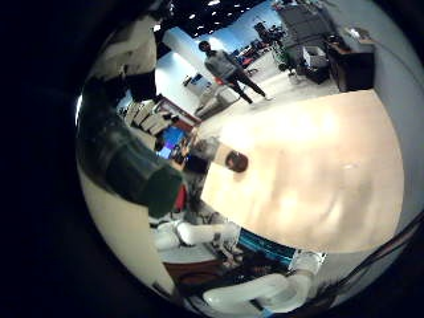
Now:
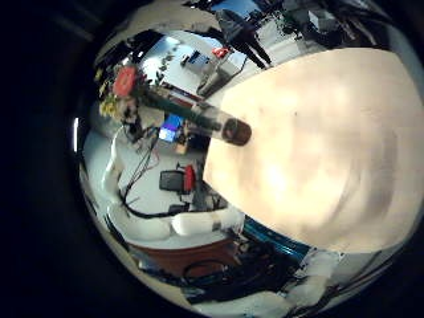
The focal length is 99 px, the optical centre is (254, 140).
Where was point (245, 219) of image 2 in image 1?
[241, 232]
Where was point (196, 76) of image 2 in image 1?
[196, 97]
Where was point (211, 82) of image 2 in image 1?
[210, 106]
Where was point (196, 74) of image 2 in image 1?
[196, 96]
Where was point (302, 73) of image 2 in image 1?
[289, 119]
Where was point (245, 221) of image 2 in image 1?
[240, 234]
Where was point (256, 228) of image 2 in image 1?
[249, 240]
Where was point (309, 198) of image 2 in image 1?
[290, 211]
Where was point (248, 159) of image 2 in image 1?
[245, 184]
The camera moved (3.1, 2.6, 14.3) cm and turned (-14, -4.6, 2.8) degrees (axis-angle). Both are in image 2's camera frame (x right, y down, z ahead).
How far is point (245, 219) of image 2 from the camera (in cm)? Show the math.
Match in image 1: (241, 232)
Lens distortion: too large to triangulate
Depth ≈ 39.7 cm
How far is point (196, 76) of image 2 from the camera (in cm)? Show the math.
Match in image 1: (196, 97)
Lens distortion: too large to triangulate
Depth ≈ 341.6 cm
